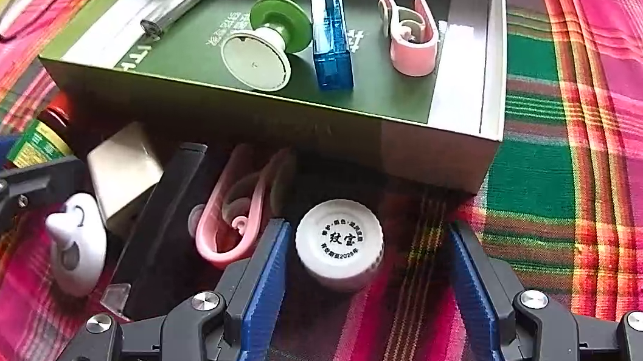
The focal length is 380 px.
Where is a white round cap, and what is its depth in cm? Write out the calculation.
Pixel: (338, 237)
Opposite edges: (339, 199), (339, 290)
Apparent size = 290 − 199 = 91 px
Real size ≈ 2.9 cm
Distance = focal length × real size / apparent size = 380 × 2.9 / 91 = 12.1 cm
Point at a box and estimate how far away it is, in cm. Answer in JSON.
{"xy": [436, 128], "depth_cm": 11.0}
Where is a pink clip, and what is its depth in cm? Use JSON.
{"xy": [413, 32], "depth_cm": 17.4}
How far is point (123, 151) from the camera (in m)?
0.130
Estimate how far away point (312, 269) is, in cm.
10.5
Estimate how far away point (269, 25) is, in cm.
16.2
